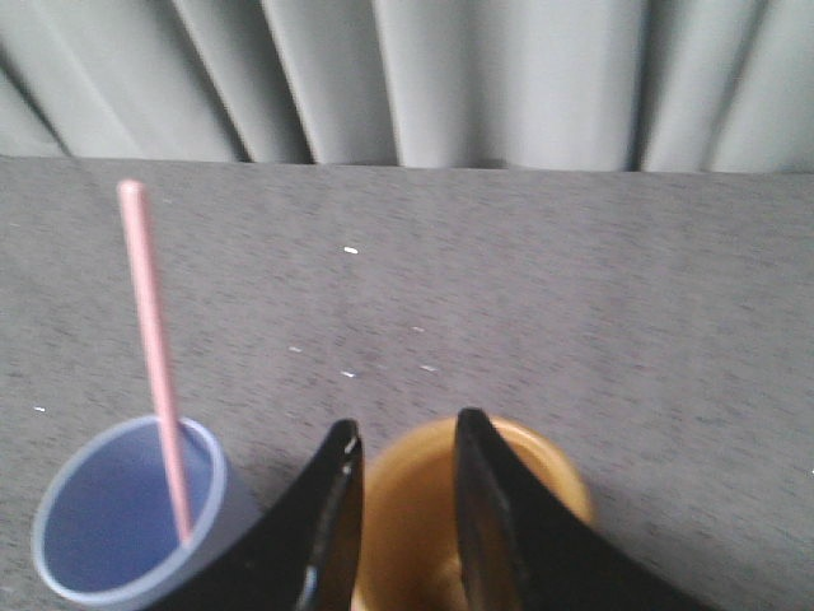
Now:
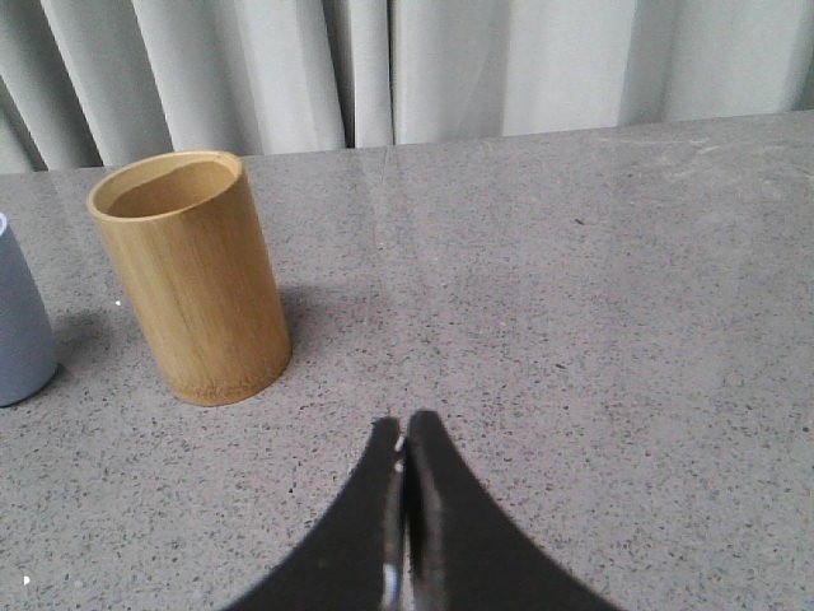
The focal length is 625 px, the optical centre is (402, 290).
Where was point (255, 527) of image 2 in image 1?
out of view
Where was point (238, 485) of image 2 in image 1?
out of view
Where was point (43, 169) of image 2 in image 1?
[249, 161]
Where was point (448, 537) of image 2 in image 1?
on the gripper
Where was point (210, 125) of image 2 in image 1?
[450, 132]
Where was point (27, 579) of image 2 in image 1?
out of view
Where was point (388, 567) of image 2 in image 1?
on the gripper
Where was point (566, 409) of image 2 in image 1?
out of view
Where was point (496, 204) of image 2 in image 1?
out of view
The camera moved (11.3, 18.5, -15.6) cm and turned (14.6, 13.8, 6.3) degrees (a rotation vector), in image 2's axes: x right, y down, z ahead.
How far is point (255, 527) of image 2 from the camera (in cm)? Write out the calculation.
In image 1: out of view, so can't triangulate
Estimated depth: about 30.5 cm
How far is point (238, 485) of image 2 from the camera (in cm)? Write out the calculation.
In image 1: out of view, so can't triangulate
Estimated depth: about 32.5 cm
